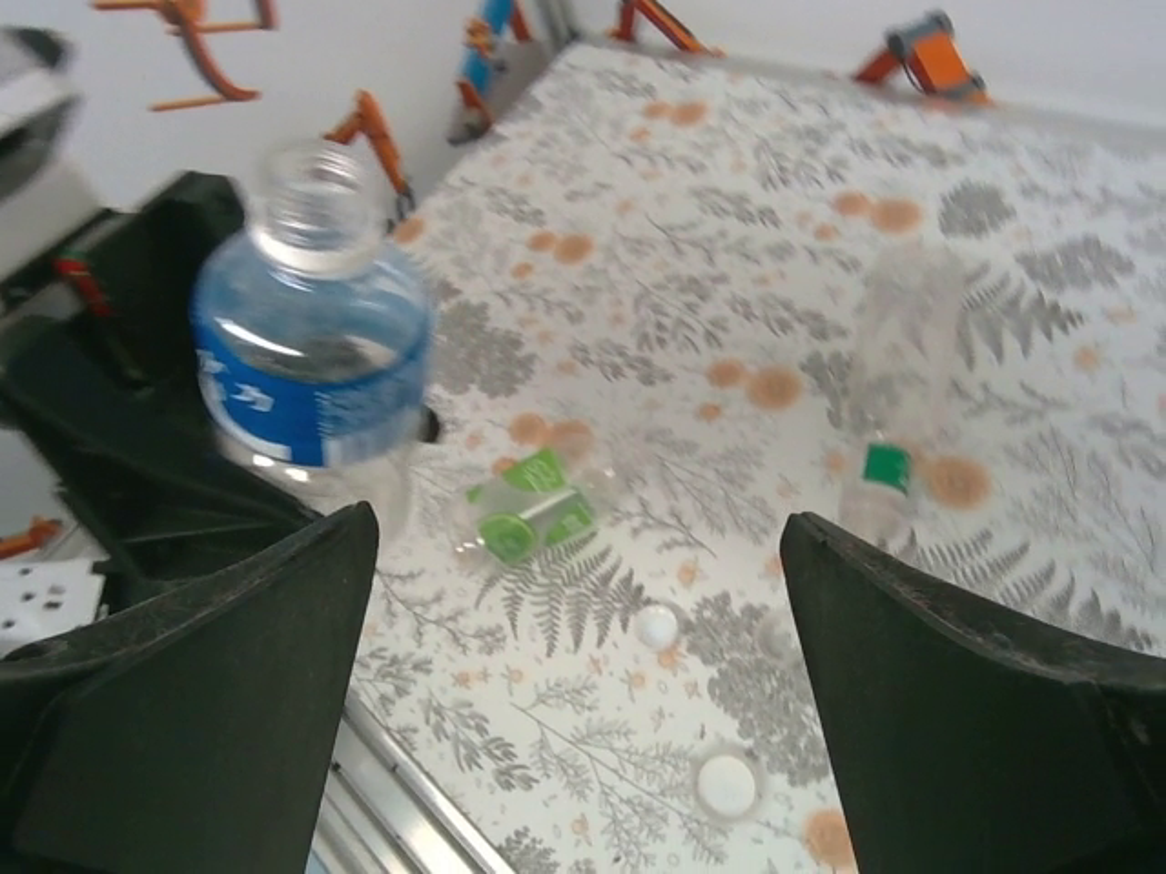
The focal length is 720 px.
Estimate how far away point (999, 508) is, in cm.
46.5
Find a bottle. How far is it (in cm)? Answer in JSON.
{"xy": [310, 310], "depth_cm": 18.1}
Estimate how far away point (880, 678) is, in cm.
9.9
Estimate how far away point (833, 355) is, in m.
0.560
